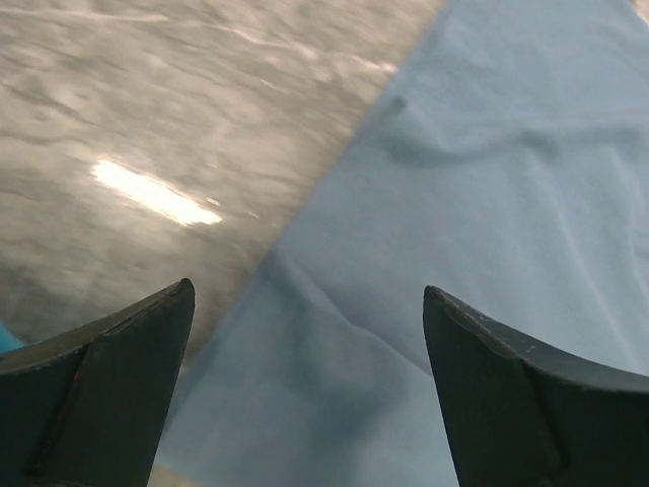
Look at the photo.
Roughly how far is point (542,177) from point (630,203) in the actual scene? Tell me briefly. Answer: Approximately 8.1 centimetres.
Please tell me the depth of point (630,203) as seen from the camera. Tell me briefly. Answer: Point (630,203) sits about 28.0 centimetres away.
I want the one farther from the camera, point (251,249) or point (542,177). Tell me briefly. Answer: Point (542,177) is the more distant one.
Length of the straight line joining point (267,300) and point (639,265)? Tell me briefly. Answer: Straight line: 26.9 centimetres.
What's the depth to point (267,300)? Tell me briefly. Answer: About 20.5 centimetres from the camera.
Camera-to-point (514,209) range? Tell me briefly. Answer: Its depth is about 25.0 centimetres.
